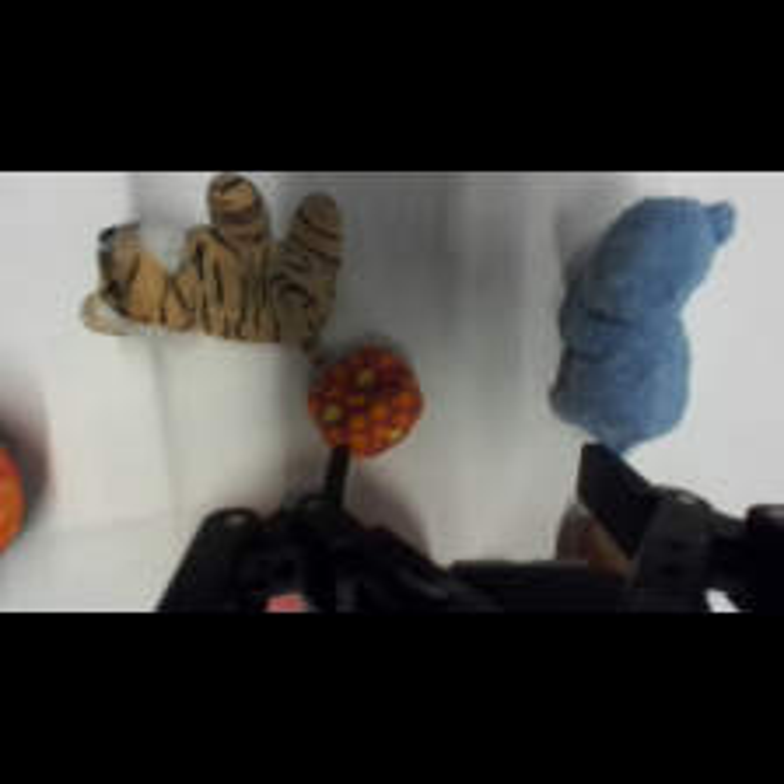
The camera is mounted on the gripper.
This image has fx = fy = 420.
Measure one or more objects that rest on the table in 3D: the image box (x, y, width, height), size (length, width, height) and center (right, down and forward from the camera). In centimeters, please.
- plush tiger toy: [80, 175, 263, 189]; [13.1, 10.0, 8.2]; [-9.5, -7.2, 23.2] cm
- orange patterned ball: [308, 346, 116, 112]; [6.5, 5.7, 4.8]; [-1.5, 0.5, 27.1] cm
- blue plush bear: [553, 200, 182, 255]; [14.3, 6.9, 7.8]; [14.8, -3.5, 26.6] cm

